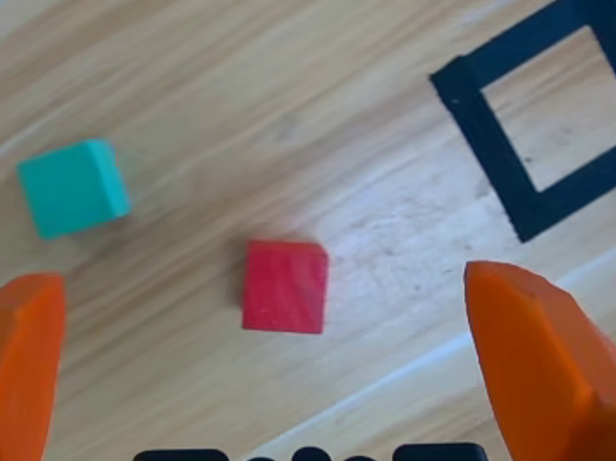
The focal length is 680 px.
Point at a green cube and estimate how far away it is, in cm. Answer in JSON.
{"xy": [73, 188], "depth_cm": 32.6}
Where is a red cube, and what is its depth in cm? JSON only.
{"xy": [286, 286], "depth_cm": 33.0}
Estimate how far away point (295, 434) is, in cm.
38.0
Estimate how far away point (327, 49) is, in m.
0.351
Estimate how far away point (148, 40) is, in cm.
35.4
